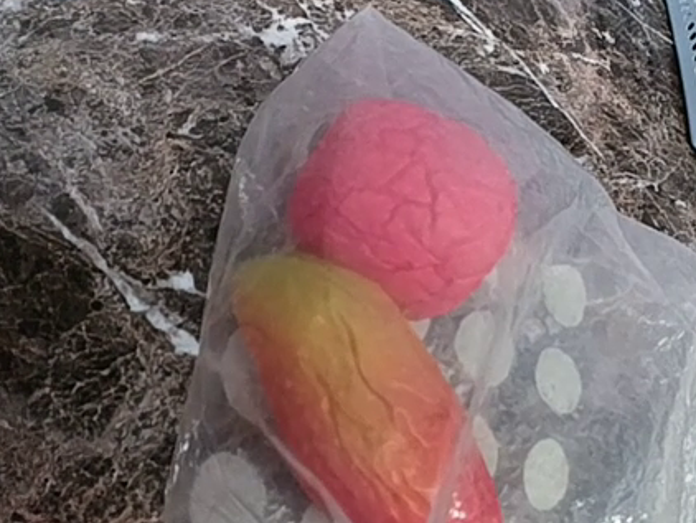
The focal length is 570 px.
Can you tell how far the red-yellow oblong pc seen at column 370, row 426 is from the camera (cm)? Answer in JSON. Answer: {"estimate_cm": 12.7}
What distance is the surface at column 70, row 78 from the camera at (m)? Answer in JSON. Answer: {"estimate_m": 0.171}
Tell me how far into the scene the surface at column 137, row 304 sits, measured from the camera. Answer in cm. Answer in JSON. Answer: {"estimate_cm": 16.1}
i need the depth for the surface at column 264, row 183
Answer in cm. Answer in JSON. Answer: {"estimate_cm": 19.2}
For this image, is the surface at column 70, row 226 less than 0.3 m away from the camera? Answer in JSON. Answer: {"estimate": true}
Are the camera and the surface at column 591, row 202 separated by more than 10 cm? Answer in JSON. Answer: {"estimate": true}
